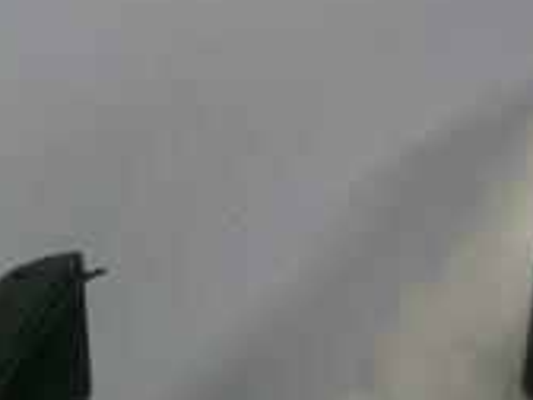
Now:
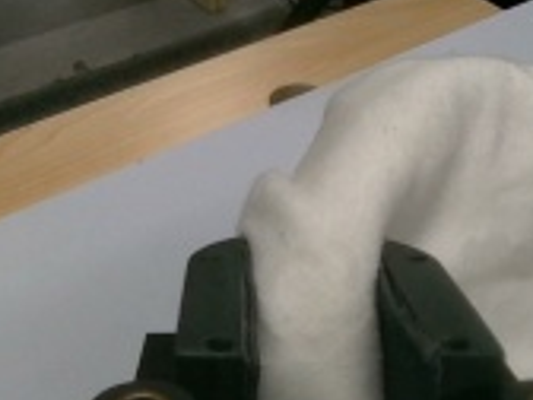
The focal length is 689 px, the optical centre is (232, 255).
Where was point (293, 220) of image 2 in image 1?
moved
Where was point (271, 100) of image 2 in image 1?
out of view
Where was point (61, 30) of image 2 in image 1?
out of view
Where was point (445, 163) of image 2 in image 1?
moved
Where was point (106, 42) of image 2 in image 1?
out of view
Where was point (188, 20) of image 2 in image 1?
out of view
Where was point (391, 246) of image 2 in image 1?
on the gripper
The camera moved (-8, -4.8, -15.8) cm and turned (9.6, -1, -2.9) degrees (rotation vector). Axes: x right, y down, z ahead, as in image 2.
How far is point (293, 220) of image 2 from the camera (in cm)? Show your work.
Same point in image 1: it moved, so can't triangulate
Estimated depth ≈ 9.8 cm
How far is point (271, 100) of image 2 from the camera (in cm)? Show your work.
Same point in image 1: out of view, so can't triangulate
Estimated depth ≈ 50.9 cm
